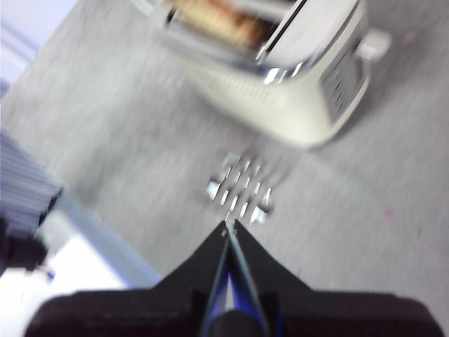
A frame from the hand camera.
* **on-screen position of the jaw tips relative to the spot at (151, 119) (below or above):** below
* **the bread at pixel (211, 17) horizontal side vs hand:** left
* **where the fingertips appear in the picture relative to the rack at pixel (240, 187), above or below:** below
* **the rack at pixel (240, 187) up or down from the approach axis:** down
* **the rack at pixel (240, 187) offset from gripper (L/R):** 0.015 meters to the right
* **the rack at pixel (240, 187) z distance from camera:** 0.470 meters
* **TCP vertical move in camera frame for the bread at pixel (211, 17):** up
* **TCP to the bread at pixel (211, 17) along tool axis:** 0.260 meters
